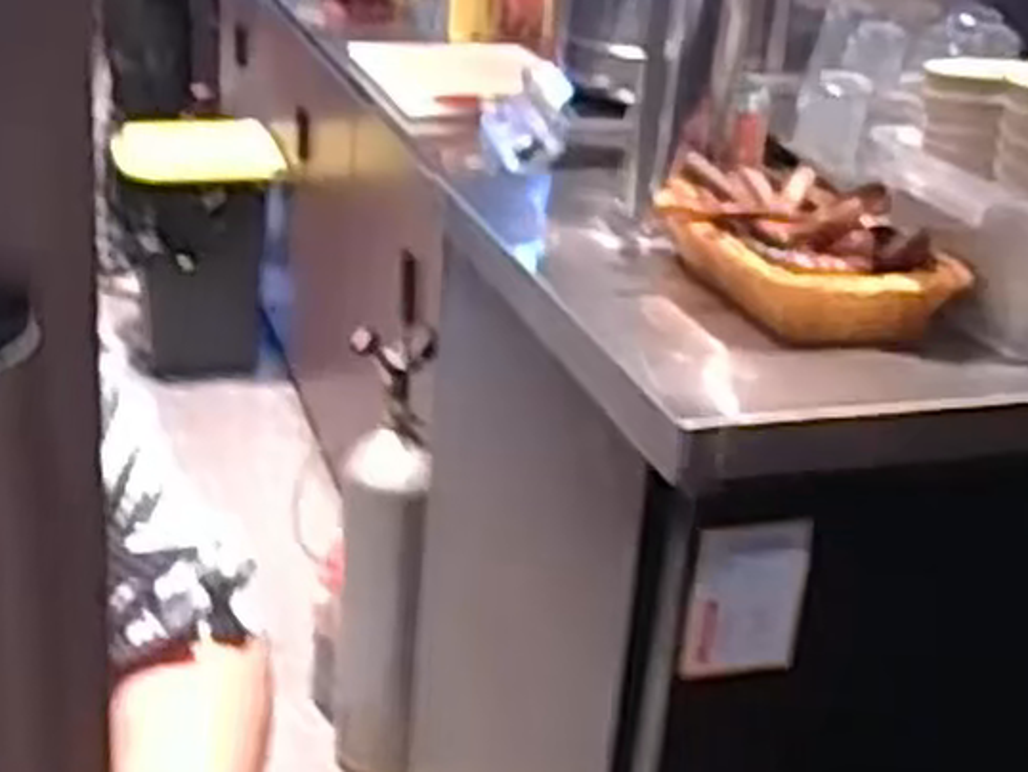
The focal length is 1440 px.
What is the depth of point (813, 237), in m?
1.298
